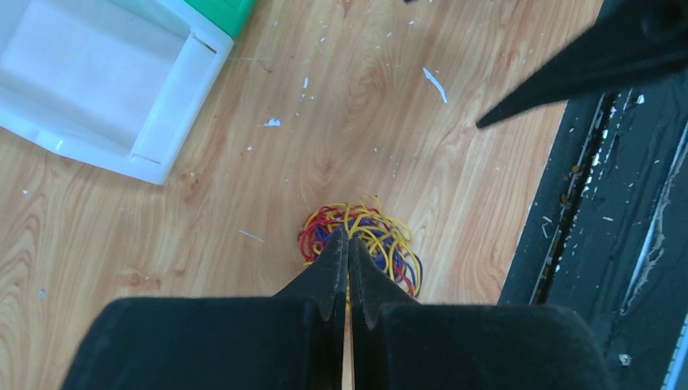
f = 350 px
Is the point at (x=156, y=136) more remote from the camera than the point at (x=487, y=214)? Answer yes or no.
No.

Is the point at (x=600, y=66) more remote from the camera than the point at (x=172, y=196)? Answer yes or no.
No.

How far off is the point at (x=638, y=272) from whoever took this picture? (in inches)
11.5

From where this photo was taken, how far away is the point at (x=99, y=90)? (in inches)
11.0

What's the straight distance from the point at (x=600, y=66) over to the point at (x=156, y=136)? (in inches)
10.0

